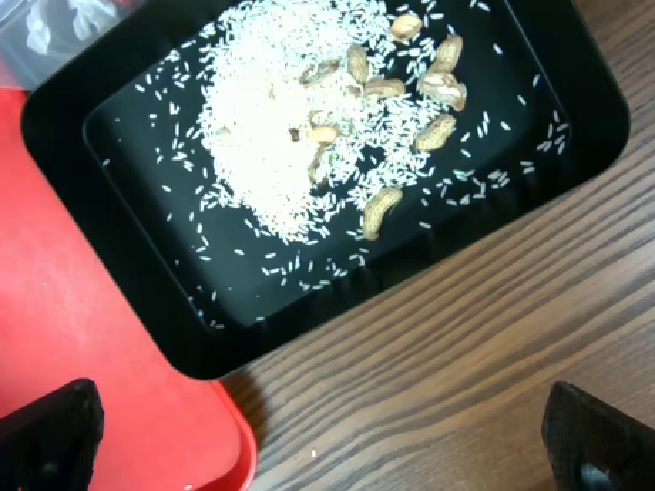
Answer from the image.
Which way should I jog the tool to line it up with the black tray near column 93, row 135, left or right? It's left for the black tray near column 93, row 135.
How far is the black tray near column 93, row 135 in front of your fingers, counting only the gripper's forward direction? 210 mm forward.
